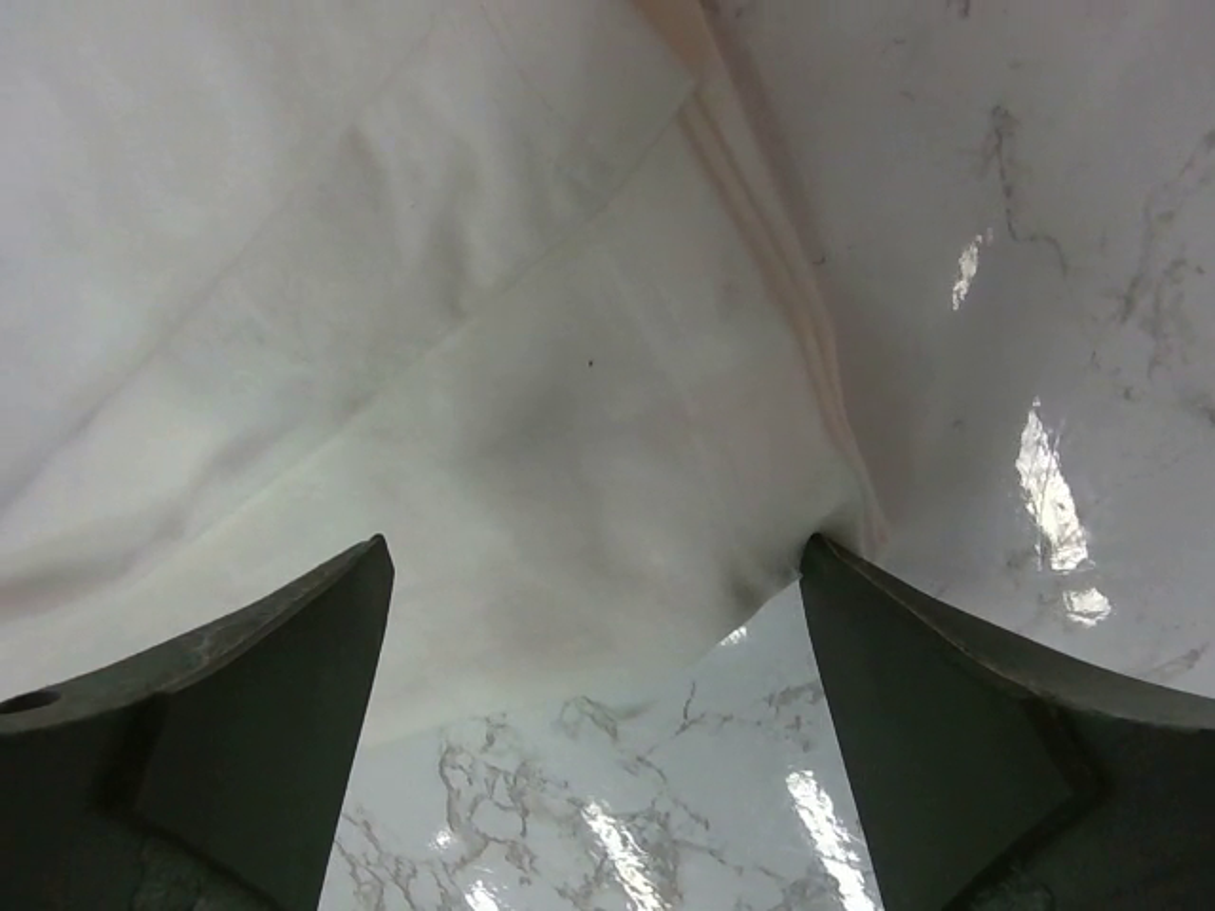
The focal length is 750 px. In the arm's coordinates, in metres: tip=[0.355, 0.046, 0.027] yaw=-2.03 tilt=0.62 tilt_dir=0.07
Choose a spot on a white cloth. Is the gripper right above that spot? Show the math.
White cloth: pixel (393, 266)
Going straight down, the gripper lands at: (620, 527)
Error right in the image ≈ -0.051 m
Error up in the image ≈ 0.055 m
Image right, in the arm's axes = (cos(yaw), sin(yaw)) = (cos(-2.03), sin(-2.03)) = (-0.443, -0.896)
Image up, in the arm's axes = (-sin(yaw), cos(yaw)) = (0.896, -0.443)
Move = error right · image right + error up · image up = -0.051 · (-0.443, -0.896) + 0.055 · (0.896, -0.443) = (0.072, 0.021) m
Target = tip + move = (0.355, 0.046) + (0.072, 0.021) = (0.427, 0.067) m
Distance to move = √(0.072² + 0.021²) = 0.075 m
Lined up (within 0.02 m)? 0.075 ≥ 0.02, so no
